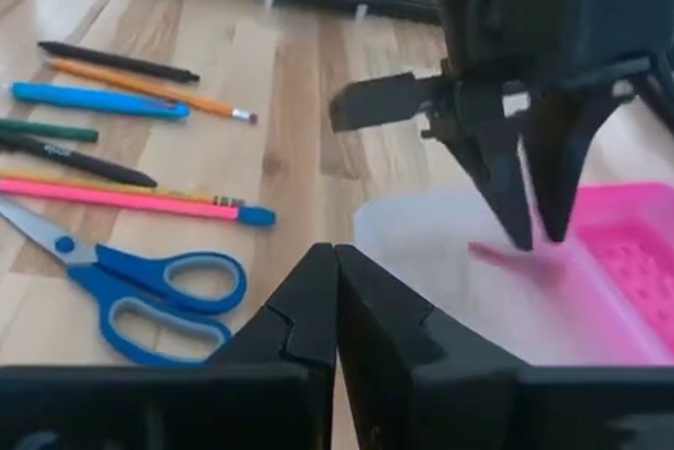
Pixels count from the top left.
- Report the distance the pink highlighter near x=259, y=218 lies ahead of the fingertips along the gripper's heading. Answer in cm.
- 19.6 centimetres
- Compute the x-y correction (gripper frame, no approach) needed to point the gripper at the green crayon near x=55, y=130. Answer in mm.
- 175 millimetres to the left; 38 millimetres down
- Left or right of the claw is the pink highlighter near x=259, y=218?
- Left
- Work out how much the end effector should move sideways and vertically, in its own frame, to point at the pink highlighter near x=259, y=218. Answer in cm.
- 2.8 centimetres to the left; 8.2 centimetres down
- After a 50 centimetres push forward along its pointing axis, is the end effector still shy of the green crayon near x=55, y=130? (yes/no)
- No
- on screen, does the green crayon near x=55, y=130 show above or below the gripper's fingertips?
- Above
